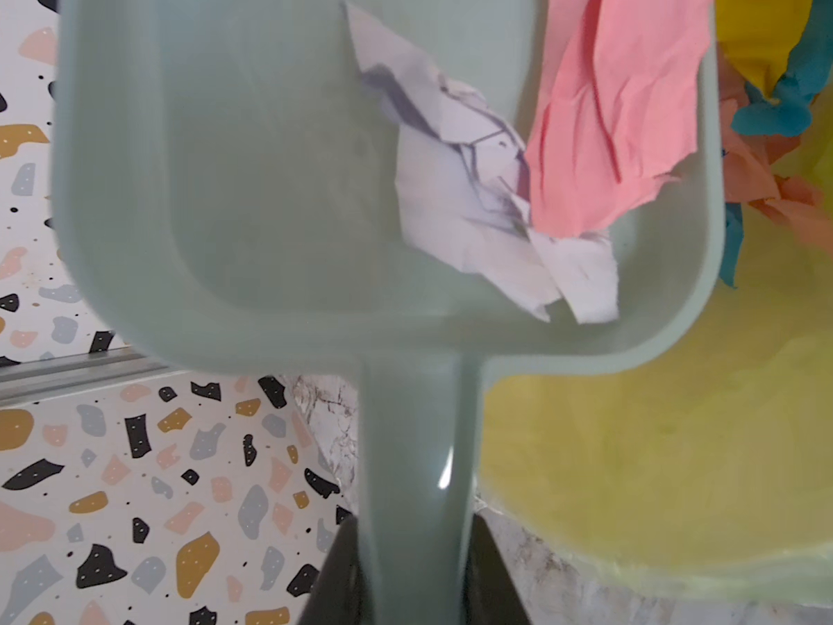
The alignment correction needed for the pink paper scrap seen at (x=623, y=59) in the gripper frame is 4.8 cm to the right and 8.3 cm up.
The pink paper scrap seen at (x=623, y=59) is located 10.8 cm from the end effector's fingertips.
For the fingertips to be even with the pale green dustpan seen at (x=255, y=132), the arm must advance 4.0 cm.
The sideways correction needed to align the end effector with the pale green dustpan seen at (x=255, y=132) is 3.1 cm to the left.
